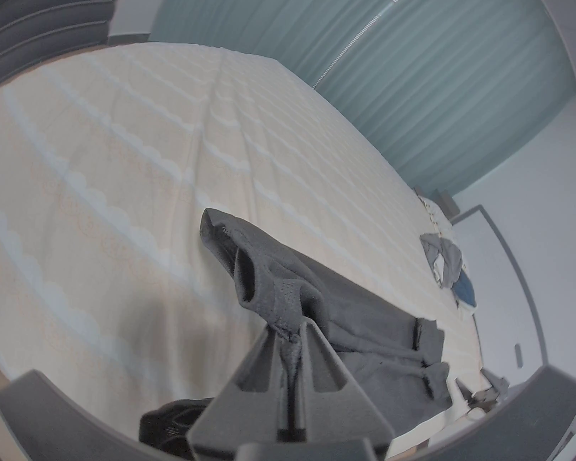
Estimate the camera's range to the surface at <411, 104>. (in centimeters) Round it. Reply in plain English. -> The surface at <411, 104> has a depth from the camera of 106 cm.
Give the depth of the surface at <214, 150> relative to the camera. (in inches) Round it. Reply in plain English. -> The camera is separated from the surface at <214, 150> by 8 in.
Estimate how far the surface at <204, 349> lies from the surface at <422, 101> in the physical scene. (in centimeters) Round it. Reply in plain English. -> The segment joining the surface at <422, 101> and the surface at <204, 349> has a length of 177 cm.
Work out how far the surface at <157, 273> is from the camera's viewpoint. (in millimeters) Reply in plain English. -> The surface at <157, 273> has a depth from the camera of 119 mm.
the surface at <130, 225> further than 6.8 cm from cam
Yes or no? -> Yes.
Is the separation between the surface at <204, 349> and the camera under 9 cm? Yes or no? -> No.
